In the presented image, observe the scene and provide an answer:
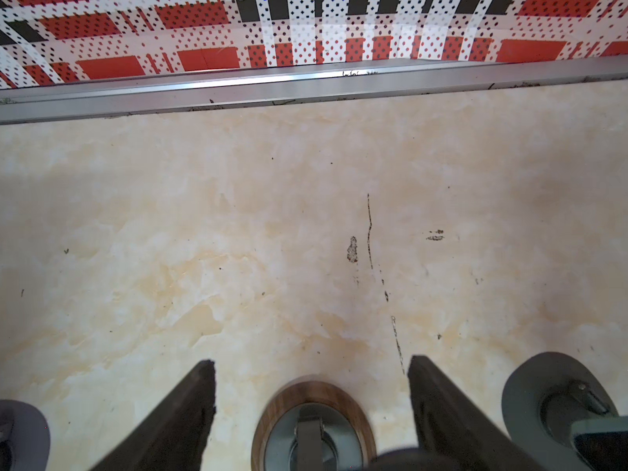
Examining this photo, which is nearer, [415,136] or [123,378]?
[123,378]

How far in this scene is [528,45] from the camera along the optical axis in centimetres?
28.6

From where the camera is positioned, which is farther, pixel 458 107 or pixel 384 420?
pixel 458 107

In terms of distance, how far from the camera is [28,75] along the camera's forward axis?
11.87 inches

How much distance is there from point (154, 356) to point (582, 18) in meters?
0.507

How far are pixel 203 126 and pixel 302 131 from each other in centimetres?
10.1

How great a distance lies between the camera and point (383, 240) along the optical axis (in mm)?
238

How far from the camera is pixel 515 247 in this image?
0.767 feet

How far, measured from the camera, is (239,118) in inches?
10.53

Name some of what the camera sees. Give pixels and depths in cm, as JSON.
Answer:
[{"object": "wall rail", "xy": [298, 81], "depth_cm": 28.9}, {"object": "phone stand", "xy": [281, 401], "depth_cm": 20.8}]

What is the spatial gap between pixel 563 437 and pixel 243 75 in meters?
0.424

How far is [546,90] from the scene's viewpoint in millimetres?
266

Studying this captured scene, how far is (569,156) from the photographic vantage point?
0.250 meters

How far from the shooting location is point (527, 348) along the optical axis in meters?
0.217

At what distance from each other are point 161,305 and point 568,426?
13.08 inches

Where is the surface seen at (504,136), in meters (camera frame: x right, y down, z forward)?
(0.186, -0.091, 0.256)

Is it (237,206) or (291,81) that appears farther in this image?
(291,81)

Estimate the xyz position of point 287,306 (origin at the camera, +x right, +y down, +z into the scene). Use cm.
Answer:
(-2.3, 5.7, 22.8)
